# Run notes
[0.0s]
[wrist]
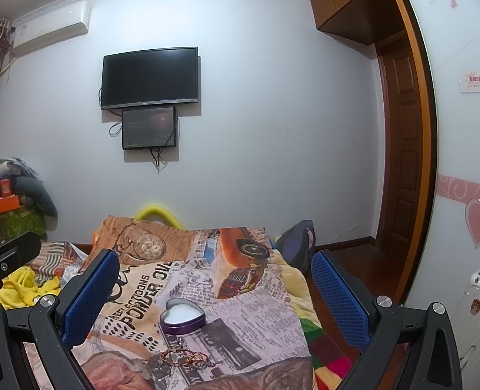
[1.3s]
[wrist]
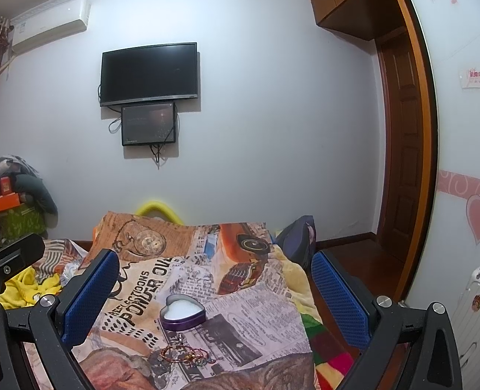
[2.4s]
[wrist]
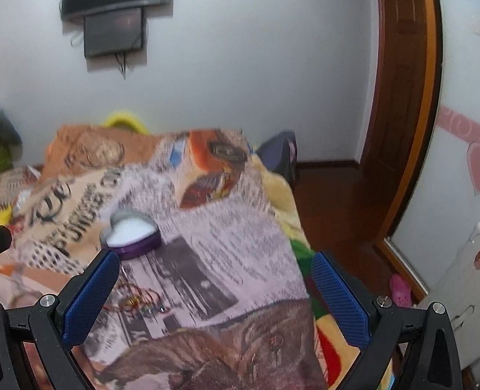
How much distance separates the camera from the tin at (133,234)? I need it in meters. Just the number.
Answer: 0.34
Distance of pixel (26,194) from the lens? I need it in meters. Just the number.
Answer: 0.54
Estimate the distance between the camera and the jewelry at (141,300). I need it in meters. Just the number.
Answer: 0.25
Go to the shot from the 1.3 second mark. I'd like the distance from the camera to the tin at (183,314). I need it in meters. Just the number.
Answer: 0.45
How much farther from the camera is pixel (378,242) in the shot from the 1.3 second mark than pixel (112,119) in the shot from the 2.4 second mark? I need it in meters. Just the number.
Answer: 0.69
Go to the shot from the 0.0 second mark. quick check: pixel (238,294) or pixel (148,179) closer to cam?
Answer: pixel (238,294)
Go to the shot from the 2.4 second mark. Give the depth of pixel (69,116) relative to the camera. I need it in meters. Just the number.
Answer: 1.18
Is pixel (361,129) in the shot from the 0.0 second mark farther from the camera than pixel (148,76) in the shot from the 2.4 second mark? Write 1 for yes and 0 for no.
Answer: 1
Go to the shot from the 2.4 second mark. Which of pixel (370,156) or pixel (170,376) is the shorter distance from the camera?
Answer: pixel (170,376)
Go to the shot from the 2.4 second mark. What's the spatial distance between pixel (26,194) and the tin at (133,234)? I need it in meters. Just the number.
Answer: 0.59
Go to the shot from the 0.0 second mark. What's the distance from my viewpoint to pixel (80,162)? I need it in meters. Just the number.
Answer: 1.44
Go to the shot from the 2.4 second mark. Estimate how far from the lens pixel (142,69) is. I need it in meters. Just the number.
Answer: 1.20
